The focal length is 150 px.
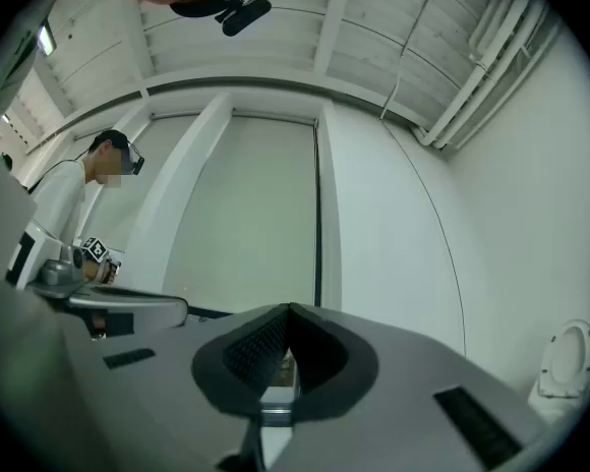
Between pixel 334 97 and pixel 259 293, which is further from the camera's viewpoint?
pixel 334 97

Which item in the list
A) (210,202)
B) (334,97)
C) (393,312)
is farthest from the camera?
(334,97)

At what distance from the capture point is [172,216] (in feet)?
1.928

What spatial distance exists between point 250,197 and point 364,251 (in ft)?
2.011

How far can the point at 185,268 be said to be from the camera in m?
0.606

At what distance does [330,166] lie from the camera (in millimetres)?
749

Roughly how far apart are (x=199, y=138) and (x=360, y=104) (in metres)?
1.381

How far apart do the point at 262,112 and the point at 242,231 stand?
103.2 cm

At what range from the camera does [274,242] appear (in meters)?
0.735

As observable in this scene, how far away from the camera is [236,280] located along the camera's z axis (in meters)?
0.643

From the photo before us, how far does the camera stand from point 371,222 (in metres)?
0.650

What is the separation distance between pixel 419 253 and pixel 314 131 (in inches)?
44.20

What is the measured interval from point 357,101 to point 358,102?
0.014 metres

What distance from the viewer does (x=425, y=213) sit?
2.538 ft

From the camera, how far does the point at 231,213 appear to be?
2.412 ft

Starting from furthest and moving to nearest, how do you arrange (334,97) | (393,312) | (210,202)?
1. (334,97)
2. (210,202)
3. (393,312)

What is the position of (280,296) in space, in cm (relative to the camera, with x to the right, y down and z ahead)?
(-6.5, 27.1, 66.1)

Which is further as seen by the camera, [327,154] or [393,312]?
[327,154]

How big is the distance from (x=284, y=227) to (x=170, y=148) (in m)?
0.989

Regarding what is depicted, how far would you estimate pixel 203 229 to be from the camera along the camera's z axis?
0.680m

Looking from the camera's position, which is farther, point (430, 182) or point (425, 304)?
point (430, 182)

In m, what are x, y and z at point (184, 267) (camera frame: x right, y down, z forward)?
(-0.503, 0.146, 0.606)

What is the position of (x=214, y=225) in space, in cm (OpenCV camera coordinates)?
(-39.6, -5.1, 69.7)
